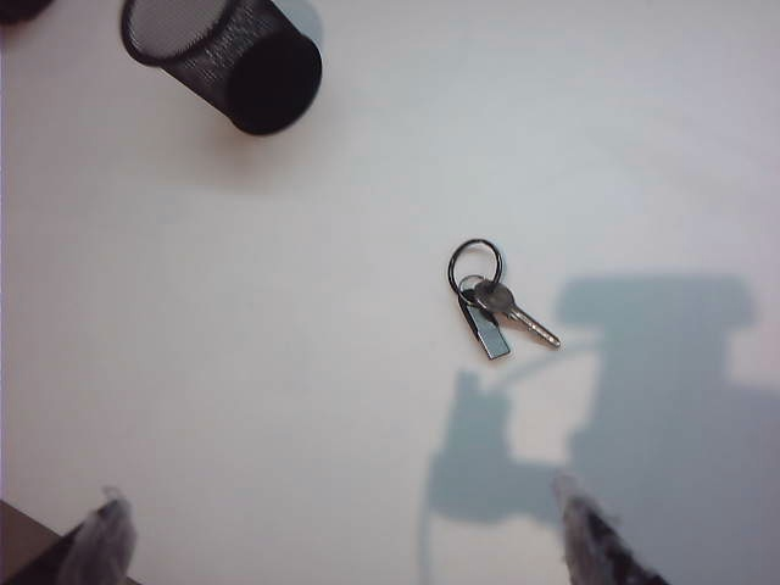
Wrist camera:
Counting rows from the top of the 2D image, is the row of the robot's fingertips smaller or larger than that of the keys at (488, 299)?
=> Larger
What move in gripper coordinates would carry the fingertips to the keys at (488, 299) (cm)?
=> Right by 6 cm, down by 8 cm, forward by 20 cm
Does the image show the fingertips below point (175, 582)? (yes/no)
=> No
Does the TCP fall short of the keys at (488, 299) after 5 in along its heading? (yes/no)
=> Yes
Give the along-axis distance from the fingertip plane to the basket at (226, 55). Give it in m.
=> About 0.29 m
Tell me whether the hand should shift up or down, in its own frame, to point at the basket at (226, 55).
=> Up
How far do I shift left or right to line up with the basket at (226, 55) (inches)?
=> Left by 4 in
